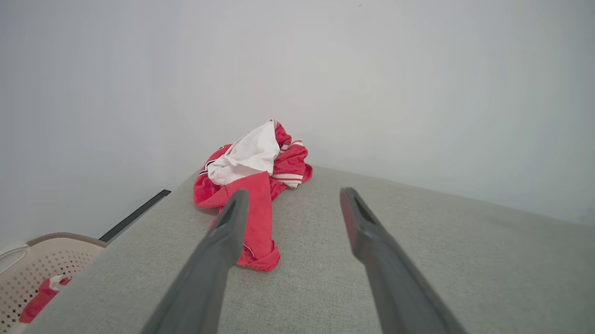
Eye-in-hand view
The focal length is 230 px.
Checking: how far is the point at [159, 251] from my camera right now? roughly 28.2 centimeters
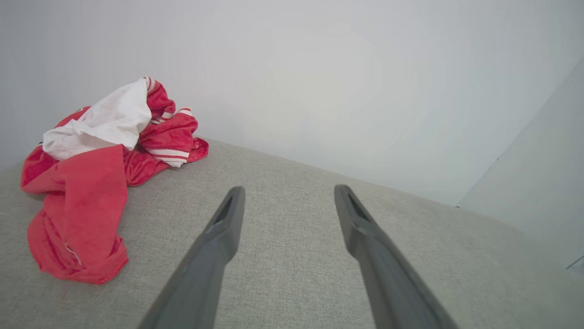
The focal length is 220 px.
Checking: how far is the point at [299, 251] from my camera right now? roughly 26.2 centimeters
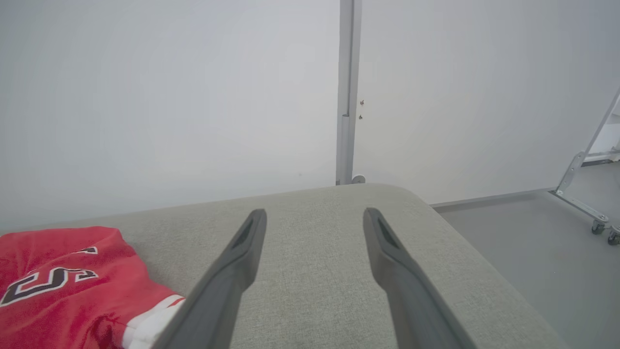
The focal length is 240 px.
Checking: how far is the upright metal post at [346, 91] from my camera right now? roughly 59.8 centimeters
